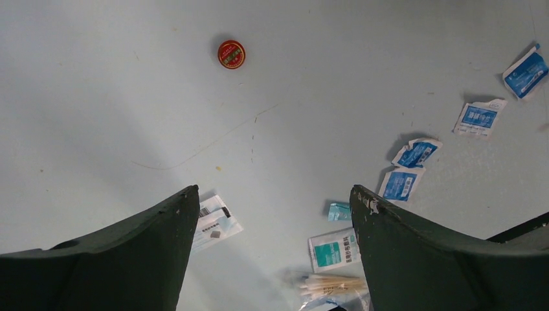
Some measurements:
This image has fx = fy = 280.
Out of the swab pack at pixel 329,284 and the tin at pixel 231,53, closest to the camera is the tin.
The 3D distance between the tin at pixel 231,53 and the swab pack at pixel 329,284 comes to 316 millimetres.
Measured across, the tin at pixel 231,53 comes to 26 millimetres.
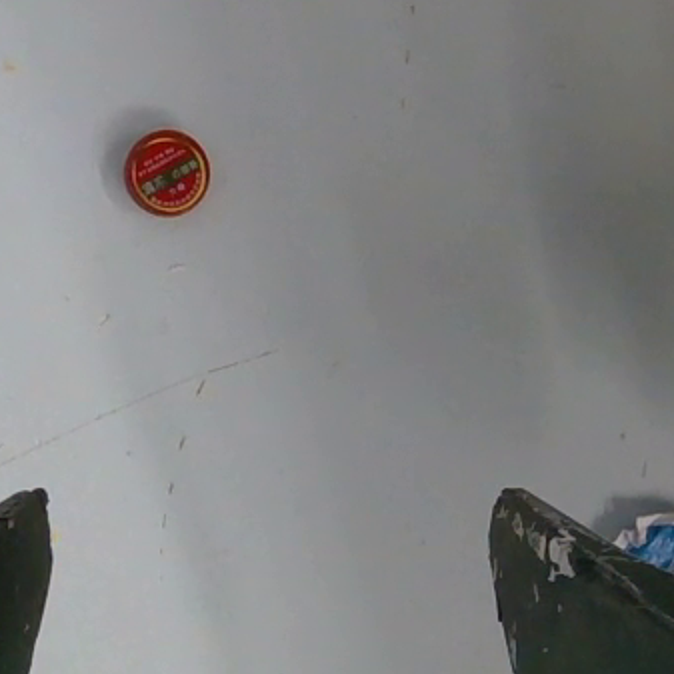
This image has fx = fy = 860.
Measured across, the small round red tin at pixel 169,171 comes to 26 millimetres.
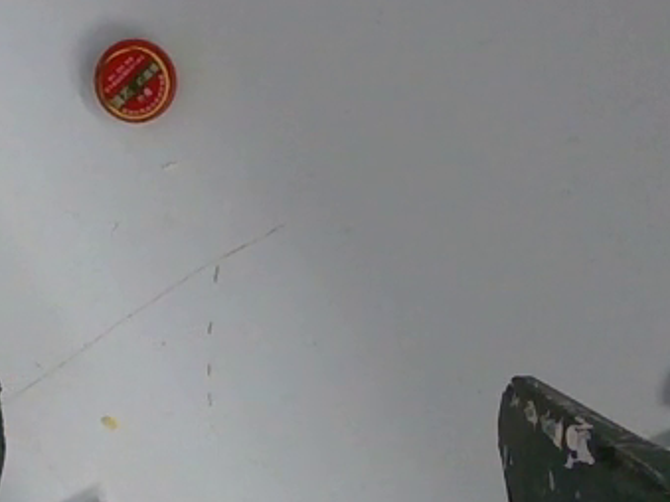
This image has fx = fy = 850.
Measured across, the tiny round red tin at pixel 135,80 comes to 27 millimetres.
